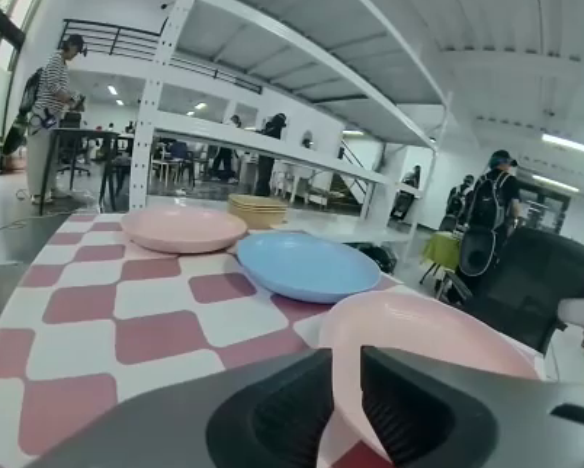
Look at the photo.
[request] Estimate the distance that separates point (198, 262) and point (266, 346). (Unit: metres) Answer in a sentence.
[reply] Between point (198, 262) and point (266, 346), the distance is 0.207 metres.
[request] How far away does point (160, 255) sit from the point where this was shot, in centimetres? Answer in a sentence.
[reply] From the lens, point (160, 255) is about 35.4 centimetres away.
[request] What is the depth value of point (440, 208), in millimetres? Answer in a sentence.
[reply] The depth of point (440, 208) is 4545 millimetres.
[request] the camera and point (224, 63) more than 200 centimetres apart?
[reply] no
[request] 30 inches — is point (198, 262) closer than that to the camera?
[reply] yes
